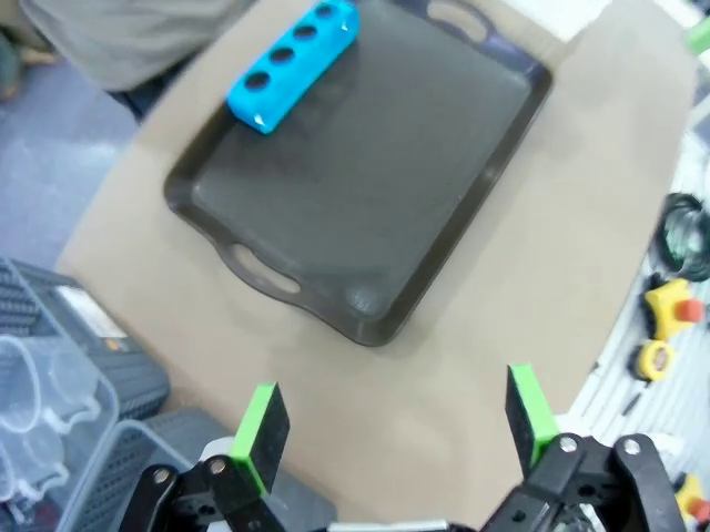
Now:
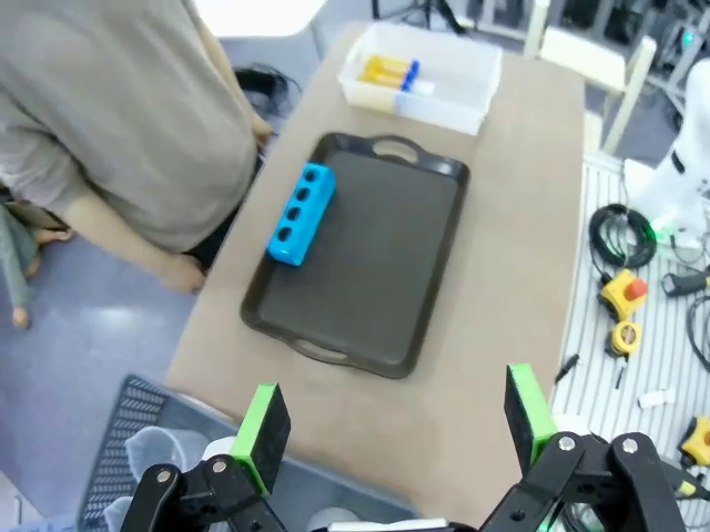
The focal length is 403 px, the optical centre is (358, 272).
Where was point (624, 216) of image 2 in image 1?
[695, 214]
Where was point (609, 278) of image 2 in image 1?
[661, 282]
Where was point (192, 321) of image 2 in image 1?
[106, 184]
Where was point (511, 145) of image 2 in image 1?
[609, 71]
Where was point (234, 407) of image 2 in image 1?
[134, 318]
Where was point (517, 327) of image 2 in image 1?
[553, 317]
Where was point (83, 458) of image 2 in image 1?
hidden
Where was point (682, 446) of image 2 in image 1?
hidden
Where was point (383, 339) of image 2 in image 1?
[362, 279]
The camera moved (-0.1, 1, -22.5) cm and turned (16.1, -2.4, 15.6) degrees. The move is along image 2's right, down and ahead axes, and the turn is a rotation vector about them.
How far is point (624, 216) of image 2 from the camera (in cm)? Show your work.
In image 1: (695, 214)
Lens distortion: too large to triangulate
Depth: about 77.0 cm
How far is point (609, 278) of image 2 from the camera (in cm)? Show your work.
In image 1: (661, 282)
Lens distortion: too large to triangulate
Depth: about 72.2 cm
